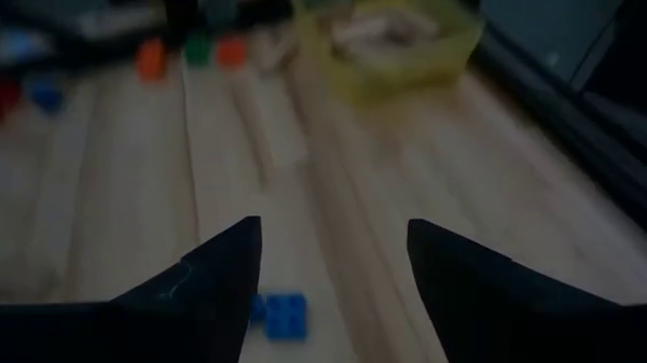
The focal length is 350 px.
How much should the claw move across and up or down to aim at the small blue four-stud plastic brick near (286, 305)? 2.6 cm left and 14.7 cm down
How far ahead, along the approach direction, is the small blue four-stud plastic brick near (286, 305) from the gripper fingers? 13.1 cm
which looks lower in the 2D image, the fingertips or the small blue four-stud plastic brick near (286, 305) the small blue four-stud plastic brick near (286, 305)
